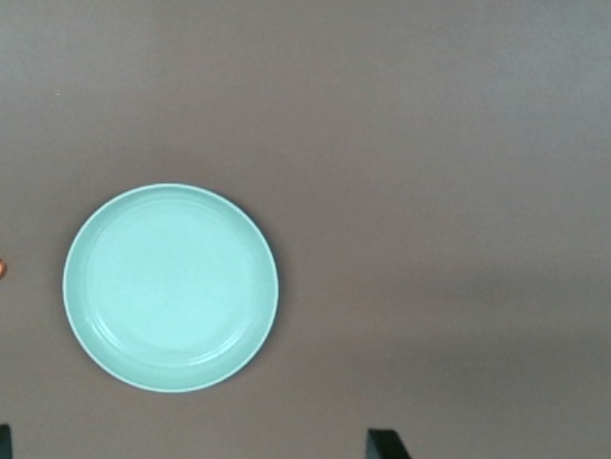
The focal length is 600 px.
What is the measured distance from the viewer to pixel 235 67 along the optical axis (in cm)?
54.6

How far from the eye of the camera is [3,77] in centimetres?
52.4

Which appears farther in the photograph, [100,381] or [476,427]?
[476,427]

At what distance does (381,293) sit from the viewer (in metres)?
0.595

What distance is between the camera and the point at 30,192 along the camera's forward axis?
0.543 m

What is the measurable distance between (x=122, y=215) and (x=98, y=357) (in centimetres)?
13.8

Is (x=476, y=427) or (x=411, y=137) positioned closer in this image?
(x=411, y=137)

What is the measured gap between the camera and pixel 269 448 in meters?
0.610

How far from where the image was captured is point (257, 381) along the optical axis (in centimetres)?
59.7

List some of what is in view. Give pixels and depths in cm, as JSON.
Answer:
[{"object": "pale green plate", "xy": [171, 287], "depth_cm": 56.6}]

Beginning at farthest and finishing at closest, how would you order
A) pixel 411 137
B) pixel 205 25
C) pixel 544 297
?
pixel 544 297
pixel 411 137
pixel 205 25

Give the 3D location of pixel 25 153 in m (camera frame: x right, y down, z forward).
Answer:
(-0.262, -0.072, 0.537)

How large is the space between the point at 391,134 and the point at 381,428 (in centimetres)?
29.2

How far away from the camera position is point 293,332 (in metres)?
0.592

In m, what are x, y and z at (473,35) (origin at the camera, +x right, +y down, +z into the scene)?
(0.151, -0.177, 0.565)

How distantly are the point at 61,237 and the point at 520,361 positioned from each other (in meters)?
0.465

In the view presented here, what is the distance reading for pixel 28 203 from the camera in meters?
0.544

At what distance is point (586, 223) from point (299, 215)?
0.275 metres
